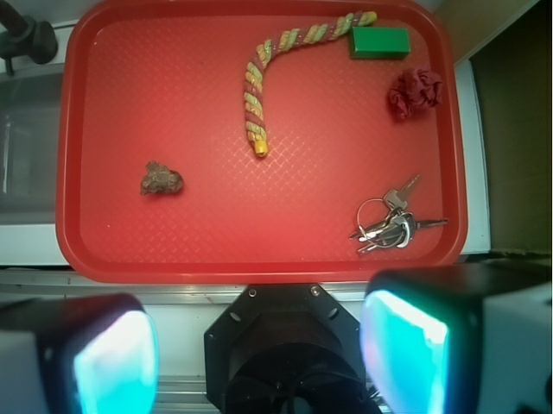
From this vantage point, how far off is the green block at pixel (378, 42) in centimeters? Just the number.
28.9
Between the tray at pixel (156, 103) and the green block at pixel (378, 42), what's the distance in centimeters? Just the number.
24.1
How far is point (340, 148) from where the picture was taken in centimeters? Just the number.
29.5
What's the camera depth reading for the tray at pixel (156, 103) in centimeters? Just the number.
29.0
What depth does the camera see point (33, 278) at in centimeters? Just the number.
28.3
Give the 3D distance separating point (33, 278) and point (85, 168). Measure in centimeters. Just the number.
12.9
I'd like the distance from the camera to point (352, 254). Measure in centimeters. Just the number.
28.8
